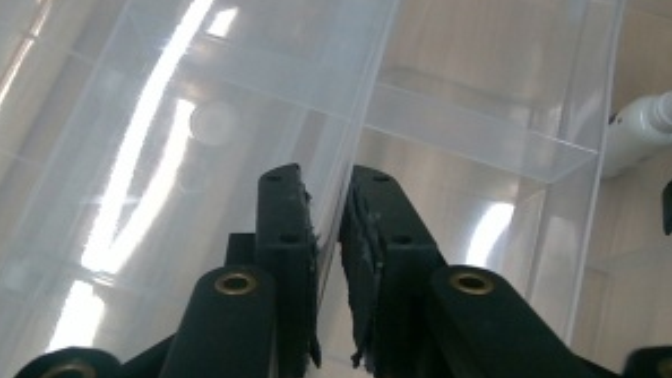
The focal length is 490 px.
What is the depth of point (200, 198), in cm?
29.2
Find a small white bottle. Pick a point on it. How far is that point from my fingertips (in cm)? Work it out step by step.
Where the fingertips would meet: at (331, 224), depth ≈ 11.2 cm
Small white bottle: at (648, 125), depth ≈ 24.9 cm
Forward = object depth − fingertip depth = 24.9 − 11.2 = 13.7 cm
Right of the fingertips ≈ 17.4 cm
Down from the fingertips ≈ -4.8 cm
Straight-line distance = √(forward² + right² + down²) = √(13.7² + 17.4² + (-4.8)²) = 22.7 cm
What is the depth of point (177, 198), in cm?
29.3
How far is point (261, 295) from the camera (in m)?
0.07
